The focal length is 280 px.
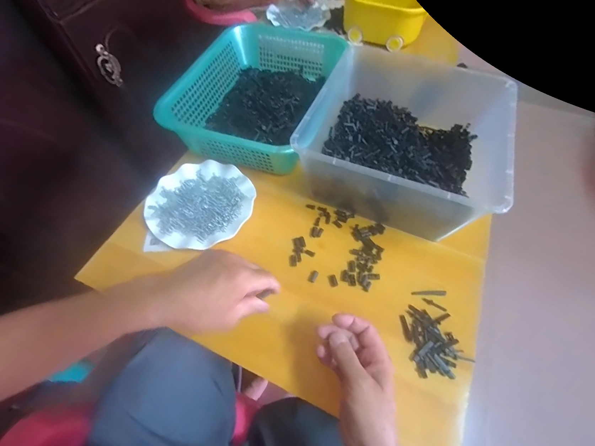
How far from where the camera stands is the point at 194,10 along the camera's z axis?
86.6 centimetres

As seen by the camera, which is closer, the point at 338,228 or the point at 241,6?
the point at 338,228

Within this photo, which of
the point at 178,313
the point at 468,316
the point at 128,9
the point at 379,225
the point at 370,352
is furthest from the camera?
the point at 128,9

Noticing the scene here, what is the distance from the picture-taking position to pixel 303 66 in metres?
0.70

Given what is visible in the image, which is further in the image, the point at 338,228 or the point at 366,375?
the point at 338,228

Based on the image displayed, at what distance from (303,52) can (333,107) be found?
24.8cm

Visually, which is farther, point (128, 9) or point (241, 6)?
point (241, 6)

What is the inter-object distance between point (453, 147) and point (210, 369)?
0.60 meters

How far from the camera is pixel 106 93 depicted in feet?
2.10

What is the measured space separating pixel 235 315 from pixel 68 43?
643 millimetres

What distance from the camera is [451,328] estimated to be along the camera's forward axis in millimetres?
399

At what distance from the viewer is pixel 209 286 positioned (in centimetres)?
28.2

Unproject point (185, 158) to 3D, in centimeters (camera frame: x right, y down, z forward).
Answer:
(-23.7, -13.7, 58.8)

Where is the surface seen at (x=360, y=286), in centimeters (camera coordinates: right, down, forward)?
(9.8, 9.8, 43.3)

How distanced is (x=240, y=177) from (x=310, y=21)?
0.60m

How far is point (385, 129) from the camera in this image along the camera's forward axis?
1.829ft

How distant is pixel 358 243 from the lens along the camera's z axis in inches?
18.59

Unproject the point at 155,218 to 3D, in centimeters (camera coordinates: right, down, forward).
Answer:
(-24.7, -0.8, 48.3)

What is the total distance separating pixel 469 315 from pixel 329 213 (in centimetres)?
26.5

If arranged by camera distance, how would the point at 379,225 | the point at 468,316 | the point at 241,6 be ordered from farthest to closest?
the point at 241,6 > the point at 379,225 > the point at 468,316

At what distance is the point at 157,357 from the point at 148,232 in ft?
0.67

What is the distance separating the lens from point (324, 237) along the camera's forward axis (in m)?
0.48

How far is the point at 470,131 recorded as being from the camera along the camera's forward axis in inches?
21.06
